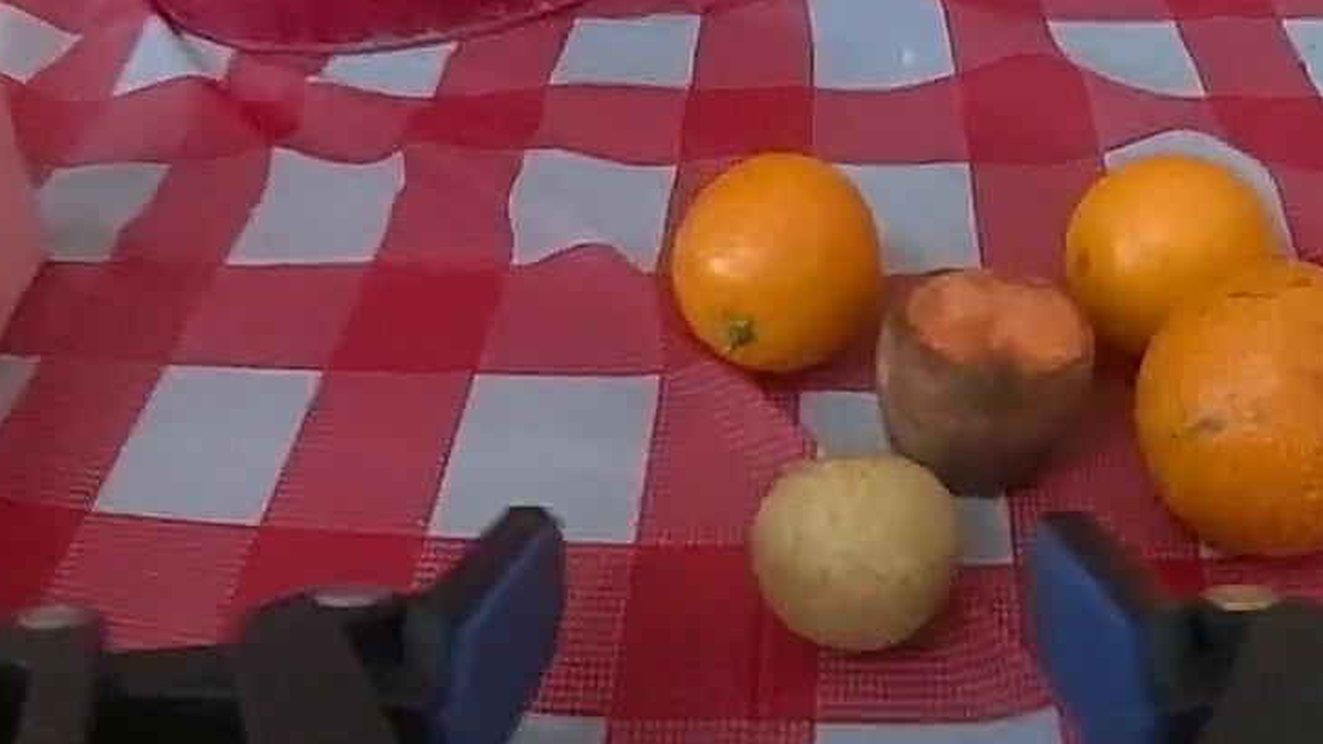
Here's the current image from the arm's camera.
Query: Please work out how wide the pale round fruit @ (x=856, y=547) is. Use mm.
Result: Roughly 24 mm
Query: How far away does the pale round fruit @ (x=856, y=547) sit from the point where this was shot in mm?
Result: Roughly 151 mm
